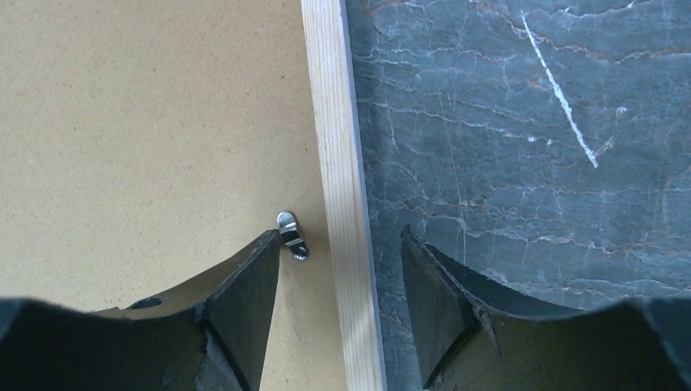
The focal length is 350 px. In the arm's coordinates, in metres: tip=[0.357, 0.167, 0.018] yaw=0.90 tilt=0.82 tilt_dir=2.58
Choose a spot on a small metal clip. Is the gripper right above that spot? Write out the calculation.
Small metal clip: at (293, 240)
Going straight down, the gripper lands at: (340, 236)
Error right in the picture ≈ -0.020 m
Error up in the picture ≈ -0.003 m
Picture right, in the arm's axes = (cos(yaw), sin(yaw)) = (cos(0.90), sin(0.90)) = (0.622, 0.783)
Picture up, in the arm's axes = (-sin(yaw), cos(yaw)) = (-0.783, 0.622)
Move = error right × picture right + error up × picture up = -0.020 × (0.622, 0.783) + (-0.003) × (-0.783, 0.622) = (-0.010, -0.018) m
Goal = tip + move = (0.357, 0.167) + (-0.010, -0.018) = (0.347, 0.149) m
Distance to move = √((-0.010)² + (-0.018)²) = 0.021 m
Lined up (within 0.02 m)? 0.021 ≥ 0.02, so no
